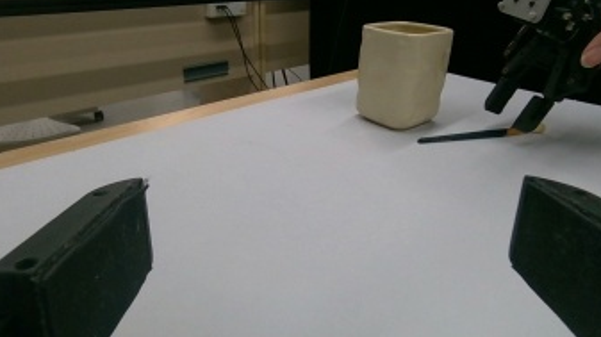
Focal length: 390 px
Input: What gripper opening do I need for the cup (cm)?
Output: 9.9cm
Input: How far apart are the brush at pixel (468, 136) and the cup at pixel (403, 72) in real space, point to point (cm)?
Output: 10.4cm
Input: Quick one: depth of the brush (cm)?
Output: 42.8cm
